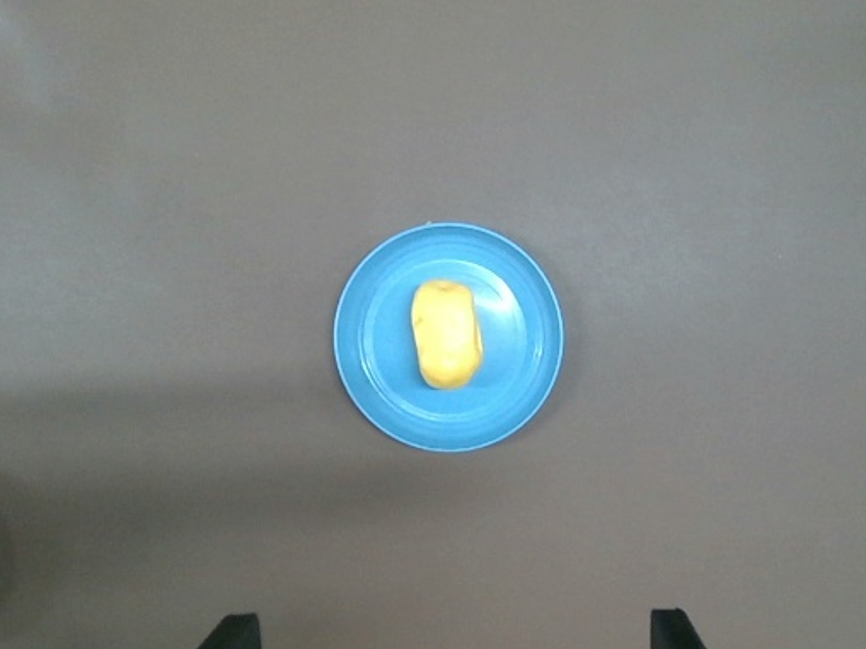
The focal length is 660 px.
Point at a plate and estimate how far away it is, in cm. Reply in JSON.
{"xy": [522, 338], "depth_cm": 58.2}
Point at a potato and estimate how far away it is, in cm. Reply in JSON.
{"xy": [444, 333], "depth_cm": 53.8}
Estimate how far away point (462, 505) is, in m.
0.606
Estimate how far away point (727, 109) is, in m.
0.569
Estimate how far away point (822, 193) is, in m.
0.579
